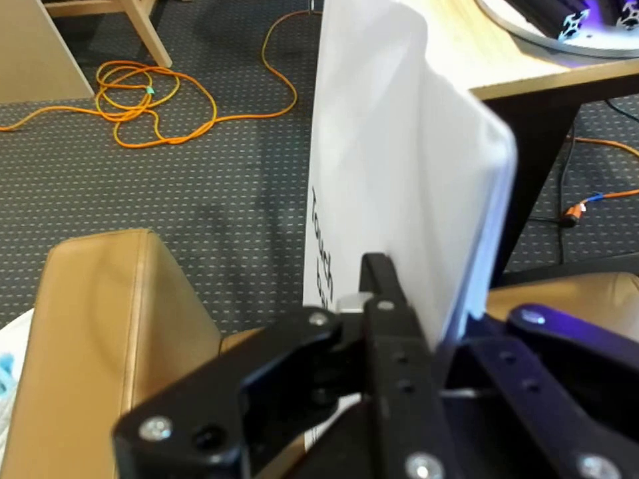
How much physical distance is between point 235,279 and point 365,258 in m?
1.079

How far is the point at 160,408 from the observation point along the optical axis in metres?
0.089

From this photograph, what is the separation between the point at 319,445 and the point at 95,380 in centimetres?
30.5

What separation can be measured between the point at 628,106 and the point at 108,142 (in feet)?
5.106

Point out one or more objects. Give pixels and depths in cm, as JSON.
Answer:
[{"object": "armrest", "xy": [97, 333], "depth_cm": 36.9}, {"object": "paper", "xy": [373, 154], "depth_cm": 16.0}]

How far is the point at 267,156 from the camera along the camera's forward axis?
1448 mm

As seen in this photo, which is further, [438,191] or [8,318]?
[8,318]

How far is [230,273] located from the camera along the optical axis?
1.226 meters

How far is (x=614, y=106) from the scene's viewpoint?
1407 mm

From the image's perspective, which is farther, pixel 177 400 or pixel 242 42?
pixel 242 42

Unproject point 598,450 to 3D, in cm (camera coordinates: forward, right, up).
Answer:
(7.3, 4.1, -3.1)

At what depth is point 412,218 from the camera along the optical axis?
0.435ft

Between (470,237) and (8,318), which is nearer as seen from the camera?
(470,237)

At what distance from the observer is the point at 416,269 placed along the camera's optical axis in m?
0.131

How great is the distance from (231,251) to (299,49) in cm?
85.8

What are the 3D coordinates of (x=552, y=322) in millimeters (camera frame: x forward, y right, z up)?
(120, 56, -20)

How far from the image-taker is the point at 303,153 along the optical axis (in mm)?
1442

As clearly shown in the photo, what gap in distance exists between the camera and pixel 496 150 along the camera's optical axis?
0.095 metres
